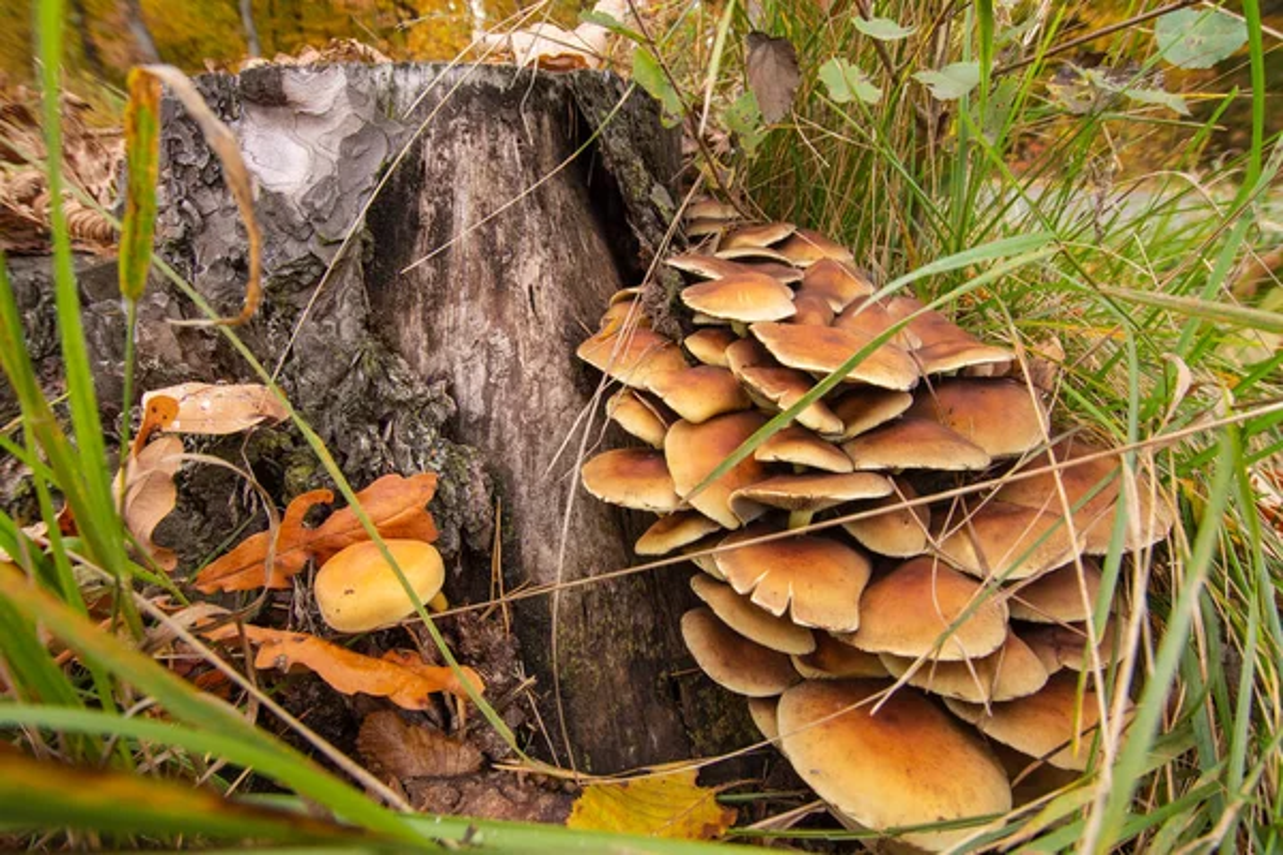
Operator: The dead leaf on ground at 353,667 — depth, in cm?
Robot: 27.6 centimeters
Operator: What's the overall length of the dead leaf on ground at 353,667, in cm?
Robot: 9.1 centimeters
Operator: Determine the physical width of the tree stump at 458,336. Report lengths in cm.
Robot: 33.0 centimeters
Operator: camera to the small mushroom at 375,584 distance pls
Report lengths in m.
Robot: 0.276 meters
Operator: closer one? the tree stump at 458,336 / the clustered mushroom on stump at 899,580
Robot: The clustered mushroom on stump
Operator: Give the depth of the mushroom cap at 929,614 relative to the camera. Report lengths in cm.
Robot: 28.1 centimeters
